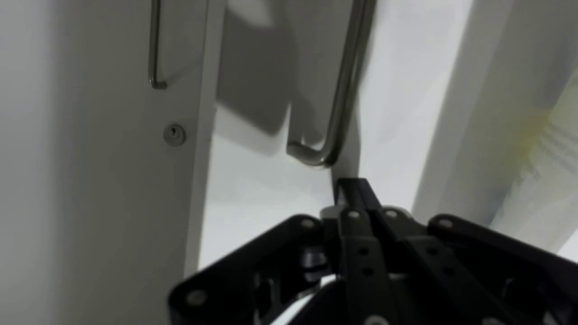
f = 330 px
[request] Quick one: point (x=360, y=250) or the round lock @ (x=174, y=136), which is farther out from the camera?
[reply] The round lock @ (x=174, y=136) is further.
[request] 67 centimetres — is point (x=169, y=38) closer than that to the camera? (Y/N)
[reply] Y
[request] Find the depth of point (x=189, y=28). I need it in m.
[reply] Close to 0.334 metres.
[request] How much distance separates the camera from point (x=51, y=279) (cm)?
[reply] 42.3 centimetres, roughly.
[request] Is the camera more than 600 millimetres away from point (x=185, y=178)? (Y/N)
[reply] N
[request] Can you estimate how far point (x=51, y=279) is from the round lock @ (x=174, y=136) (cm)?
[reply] About 25.8 centimetres.
